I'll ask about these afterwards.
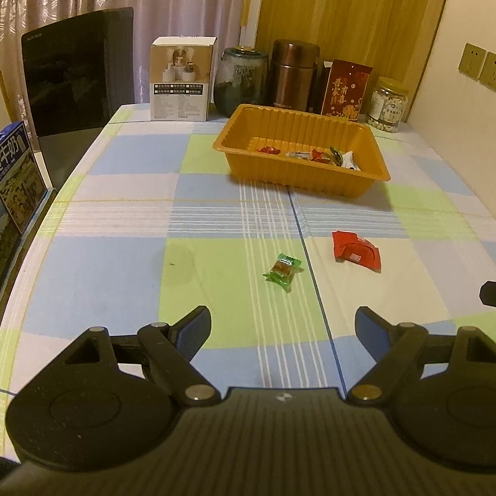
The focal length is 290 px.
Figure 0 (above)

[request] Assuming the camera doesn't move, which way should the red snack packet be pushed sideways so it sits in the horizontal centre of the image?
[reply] left
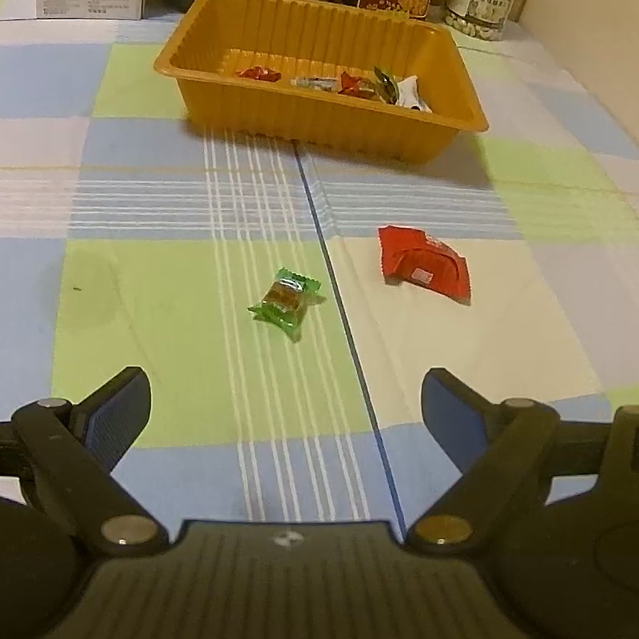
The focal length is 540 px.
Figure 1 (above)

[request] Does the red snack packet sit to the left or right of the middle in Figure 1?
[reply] right
